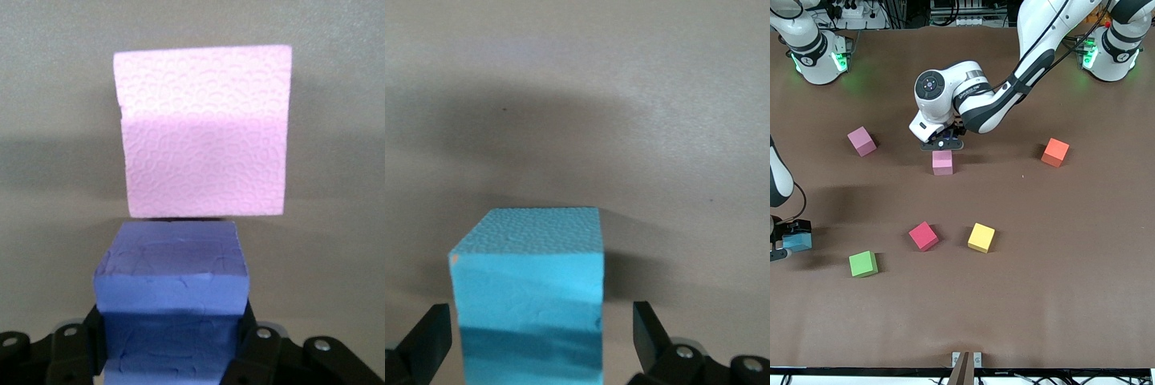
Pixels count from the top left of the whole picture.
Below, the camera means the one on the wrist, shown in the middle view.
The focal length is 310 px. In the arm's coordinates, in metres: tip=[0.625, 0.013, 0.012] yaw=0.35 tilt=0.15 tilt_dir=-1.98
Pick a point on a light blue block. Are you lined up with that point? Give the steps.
Light blue block: pixel (530, 293)
Where the gripper would land: (542, 306)
Offset right in the image ≈ 0.004 m
Offset up in the image ≈ 0.034 m
Image right, in the arm's axes = (cos(yaw), sin(yaw)) = (cos(0.35), sin(0.35)) = (0.939, 0.343)
Image up, in the arm's axes = (-sin(yaw), cos(yaw)) = (-0.343, 0.939)
Move = offset right × image right + offset up × image up = 0.004 × (0.939, 0.343) + 0.034 × (-0.343, 0.939) = (-0.008, 0.033) m
Goal = tip + move = (0.625, 0.013) + (-0.008, 0.033) = (0.617, 0.046) m
Length of the move = √((-0.008)² + 0.033²) = 0.034 m
Lined up (within 0.02 m)? 0.034 ≥ 0.02, so no
